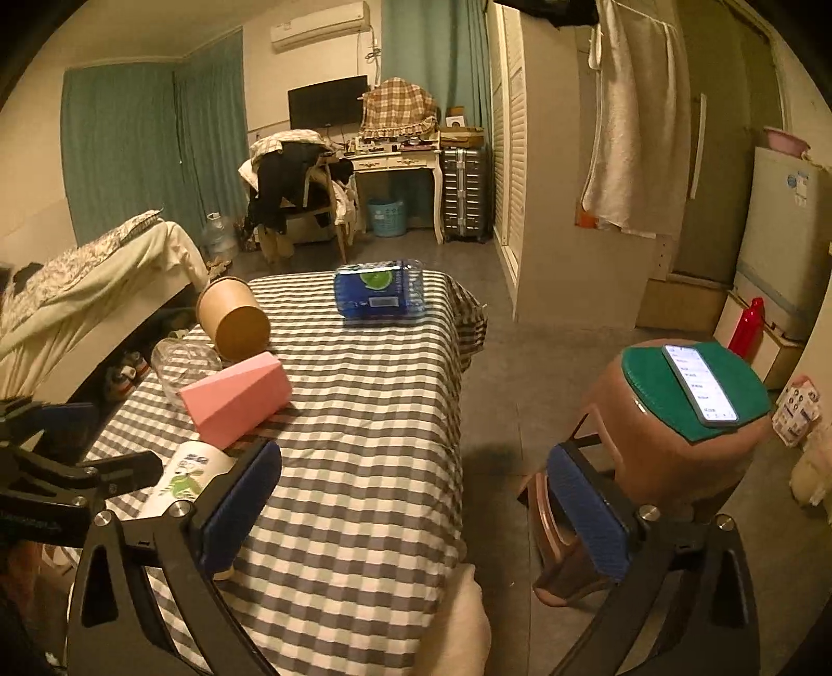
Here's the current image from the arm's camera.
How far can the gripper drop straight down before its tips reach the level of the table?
0.09 meters

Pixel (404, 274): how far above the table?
0.06 meters

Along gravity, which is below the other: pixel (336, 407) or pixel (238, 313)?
Pixel (336, 407)

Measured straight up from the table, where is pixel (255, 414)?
0.02 meters

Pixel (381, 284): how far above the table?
0.05 meters

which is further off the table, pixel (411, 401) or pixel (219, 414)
Pixel (219, 414)

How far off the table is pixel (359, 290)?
0.04 meters

